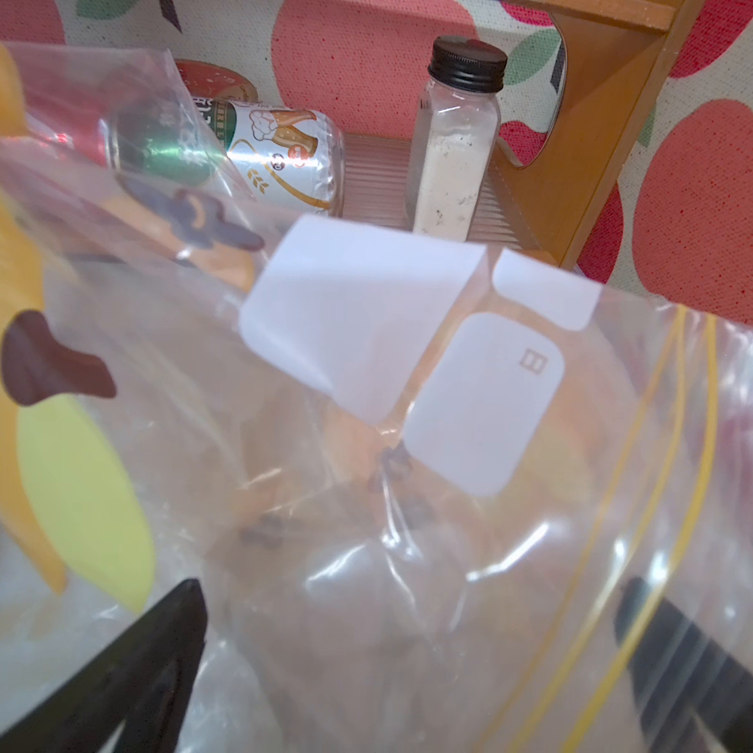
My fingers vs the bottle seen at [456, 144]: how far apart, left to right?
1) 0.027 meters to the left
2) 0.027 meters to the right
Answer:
2)
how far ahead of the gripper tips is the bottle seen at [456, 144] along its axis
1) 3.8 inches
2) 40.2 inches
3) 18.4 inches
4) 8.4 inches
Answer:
4)
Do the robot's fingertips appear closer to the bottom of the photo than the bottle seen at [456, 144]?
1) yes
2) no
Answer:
1)
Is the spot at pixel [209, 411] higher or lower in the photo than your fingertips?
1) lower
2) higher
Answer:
2)
